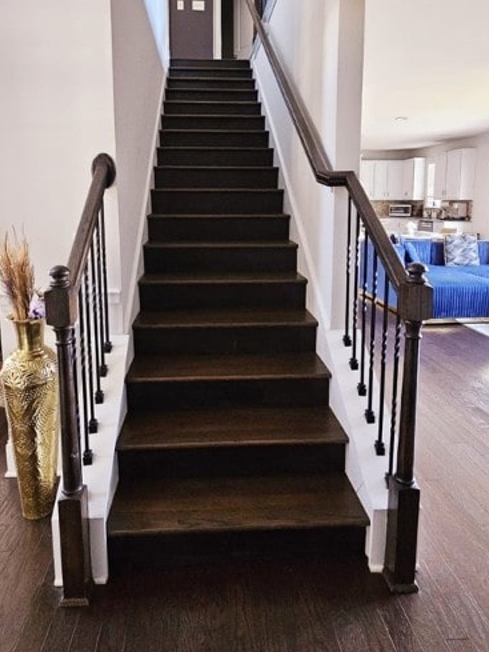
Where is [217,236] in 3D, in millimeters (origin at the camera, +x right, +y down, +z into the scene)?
(-175, -593, 2845)

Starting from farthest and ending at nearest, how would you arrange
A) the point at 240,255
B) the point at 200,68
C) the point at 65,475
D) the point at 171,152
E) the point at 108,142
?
the point at 200,68 → the point at 171,152 → the point at 240,255 → the point at 108,142 → the point at 65,475

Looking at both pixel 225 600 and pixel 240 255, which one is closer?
pixel 225 600

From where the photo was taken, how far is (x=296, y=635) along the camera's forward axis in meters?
1.58

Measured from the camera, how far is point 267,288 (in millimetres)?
2491

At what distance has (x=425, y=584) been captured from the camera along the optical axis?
1805 mm

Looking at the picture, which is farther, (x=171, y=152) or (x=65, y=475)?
(x=171, y=152)

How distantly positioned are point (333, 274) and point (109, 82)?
135cm

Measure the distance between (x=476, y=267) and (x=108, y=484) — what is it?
20.3ft

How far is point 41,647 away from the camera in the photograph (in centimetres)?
154

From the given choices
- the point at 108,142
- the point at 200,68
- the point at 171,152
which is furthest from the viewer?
the point at 200,68

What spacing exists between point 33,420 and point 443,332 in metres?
4.33

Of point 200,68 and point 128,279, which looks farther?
point 200,68

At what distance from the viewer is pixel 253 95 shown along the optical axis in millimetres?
4043

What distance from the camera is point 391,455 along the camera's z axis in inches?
70.0

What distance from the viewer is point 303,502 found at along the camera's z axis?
73.9 inches

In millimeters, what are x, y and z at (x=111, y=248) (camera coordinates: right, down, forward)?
(-619, -368, 2026)

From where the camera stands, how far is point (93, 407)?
6.14 feet

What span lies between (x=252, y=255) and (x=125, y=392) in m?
1.10

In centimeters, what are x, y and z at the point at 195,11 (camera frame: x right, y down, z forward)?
(-73, -466, 596)

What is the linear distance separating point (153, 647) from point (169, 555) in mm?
295

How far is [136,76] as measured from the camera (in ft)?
7.91

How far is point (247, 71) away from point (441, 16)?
1947 mm
